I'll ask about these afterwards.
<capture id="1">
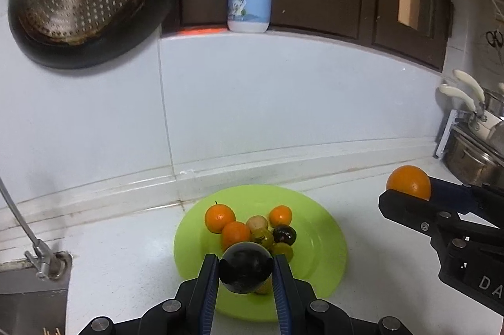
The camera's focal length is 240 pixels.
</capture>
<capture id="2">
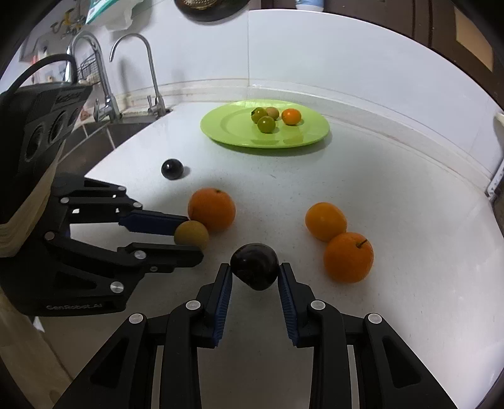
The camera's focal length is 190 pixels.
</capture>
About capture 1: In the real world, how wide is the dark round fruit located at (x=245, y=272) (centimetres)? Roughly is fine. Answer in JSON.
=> {"result_cm": 3}
